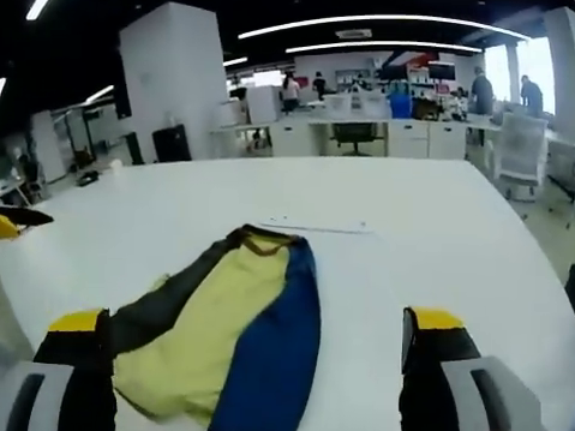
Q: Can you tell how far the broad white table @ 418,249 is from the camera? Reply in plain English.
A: Relative to the camera, the broad white table @ 418,249 sits at a depth of 480 millimetres.
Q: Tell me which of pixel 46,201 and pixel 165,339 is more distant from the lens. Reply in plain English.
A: Measured from the camera, the farther of pixel 46,201 and pixel 165,339 is pixel 46,201.
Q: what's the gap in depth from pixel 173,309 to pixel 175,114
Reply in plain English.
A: Pixel 175,114 is farther from the camera than pixel 173,309 by 2313 millimetres.
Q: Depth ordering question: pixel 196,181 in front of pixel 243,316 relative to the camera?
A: No.
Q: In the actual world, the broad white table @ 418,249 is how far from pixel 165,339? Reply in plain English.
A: The Euclidean distance from the broad white table @ 418,249 to pixel 165,339 measures 495 millimetres.
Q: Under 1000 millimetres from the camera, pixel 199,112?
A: No.
